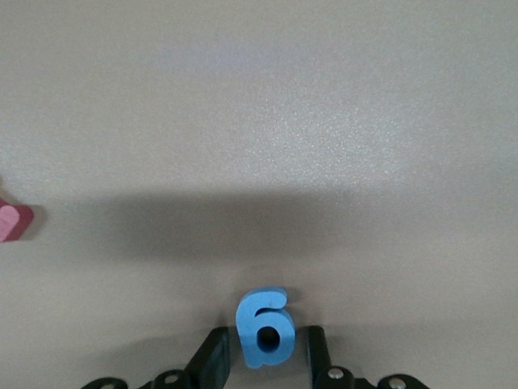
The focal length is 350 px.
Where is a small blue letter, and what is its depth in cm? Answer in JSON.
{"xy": [266, 329], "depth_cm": 15.4}
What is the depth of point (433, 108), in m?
0.147
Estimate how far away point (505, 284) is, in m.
0.155
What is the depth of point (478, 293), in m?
0.155
